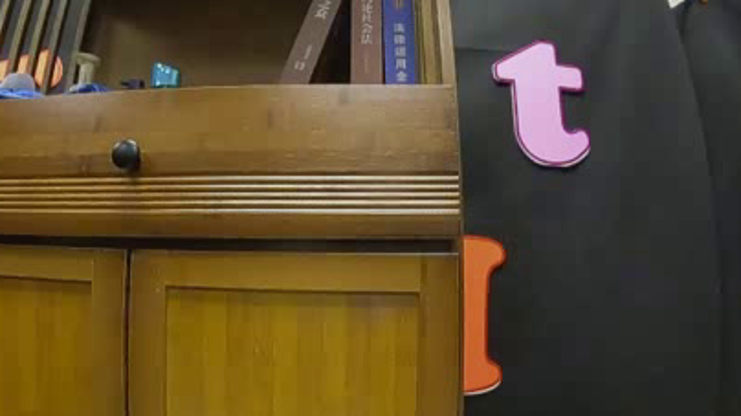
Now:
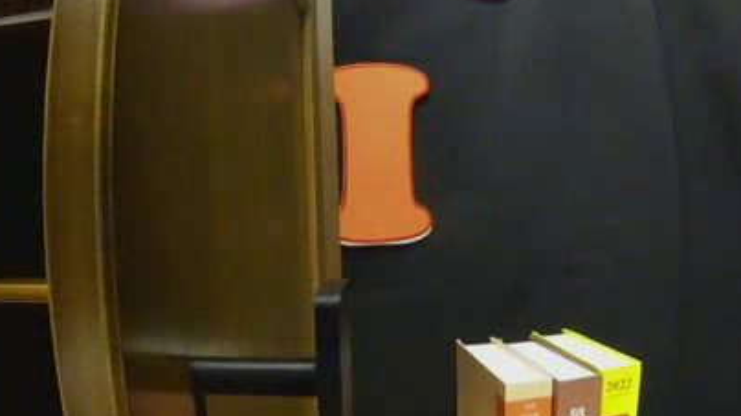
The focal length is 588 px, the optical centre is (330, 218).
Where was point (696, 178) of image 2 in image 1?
[735, 327]
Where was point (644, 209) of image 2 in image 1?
[687, 357]
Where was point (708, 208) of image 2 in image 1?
out of view
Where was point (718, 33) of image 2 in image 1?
out of view
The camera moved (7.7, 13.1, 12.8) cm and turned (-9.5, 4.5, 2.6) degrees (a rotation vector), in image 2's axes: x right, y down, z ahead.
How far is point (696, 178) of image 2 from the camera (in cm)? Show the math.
Match in image 1: (735, 327)
Lens distortion: too large to triangulate
Depth by eye ≈ 93.7 cm
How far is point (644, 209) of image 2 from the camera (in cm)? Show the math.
Match in image 1: (687, 357)
Lens distortion: too large to triangulate
Depth by eye ≈ 94.7 cm
